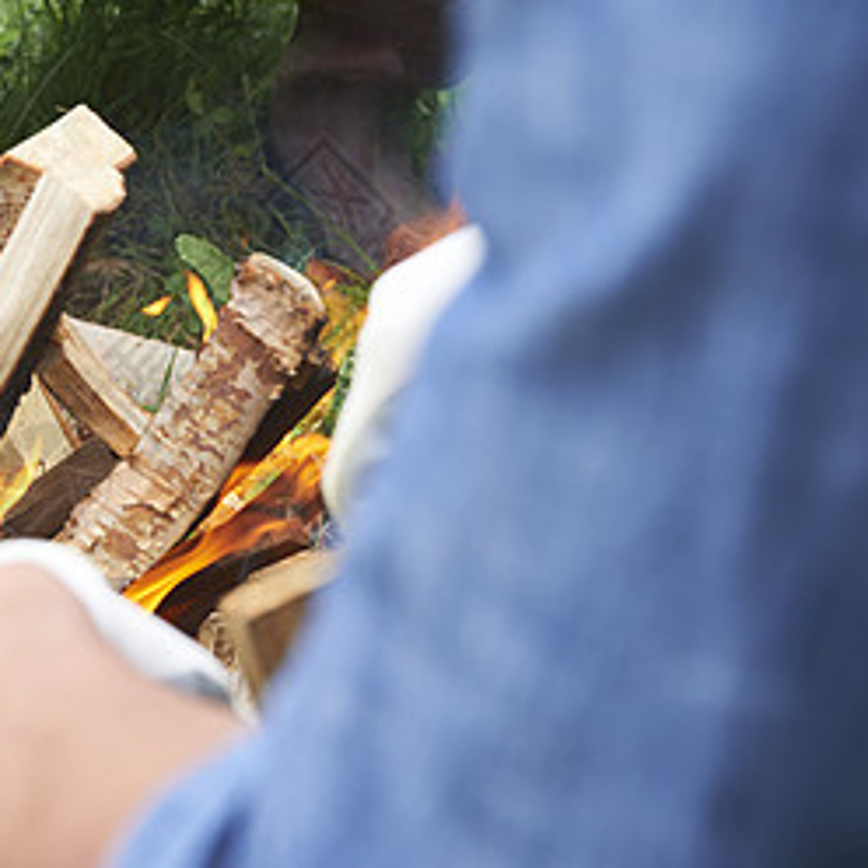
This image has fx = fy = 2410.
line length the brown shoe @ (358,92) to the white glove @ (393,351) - 0.80 m
